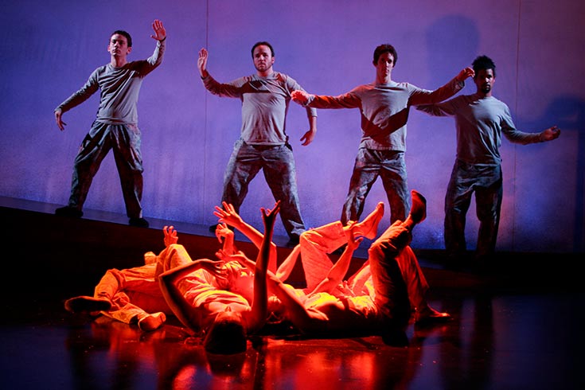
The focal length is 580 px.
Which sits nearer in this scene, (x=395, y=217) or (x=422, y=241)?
(x=395, y=217)

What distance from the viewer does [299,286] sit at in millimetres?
5055

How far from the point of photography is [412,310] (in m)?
4.18

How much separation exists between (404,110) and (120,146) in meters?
2.69

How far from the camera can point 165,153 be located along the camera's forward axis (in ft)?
23.2

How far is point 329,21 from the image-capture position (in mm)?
7066

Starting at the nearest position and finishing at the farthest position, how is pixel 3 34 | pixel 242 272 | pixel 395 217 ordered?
pixel 242 272, pixel 395 217, pixel 3 34

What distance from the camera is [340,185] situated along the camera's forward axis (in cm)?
711

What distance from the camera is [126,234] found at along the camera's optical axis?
503 cm

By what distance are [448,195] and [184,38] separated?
3.69 meters

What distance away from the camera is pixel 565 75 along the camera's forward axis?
7074 millimetres

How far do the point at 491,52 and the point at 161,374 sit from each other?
5.94 metres

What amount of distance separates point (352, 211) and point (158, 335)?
254 centimetres

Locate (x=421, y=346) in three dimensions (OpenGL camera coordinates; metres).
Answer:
(0.69, -0.82, -3.14)

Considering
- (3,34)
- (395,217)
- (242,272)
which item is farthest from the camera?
(3,34)

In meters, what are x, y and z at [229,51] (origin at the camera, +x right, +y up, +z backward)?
(-0.77, 1.75, -7.10)

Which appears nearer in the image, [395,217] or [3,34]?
[395,217]

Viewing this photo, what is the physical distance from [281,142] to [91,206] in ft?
9.25

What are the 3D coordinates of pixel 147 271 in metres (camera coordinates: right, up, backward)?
(-0.96, -0.51, -3.86)

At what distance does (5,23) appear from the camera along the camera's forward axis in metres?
7.04

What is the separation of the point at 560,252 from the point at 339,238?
14.7 feet

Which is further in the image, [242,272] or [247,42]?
[247,42]

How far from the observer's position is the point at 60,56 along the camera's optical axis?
7.09 meters
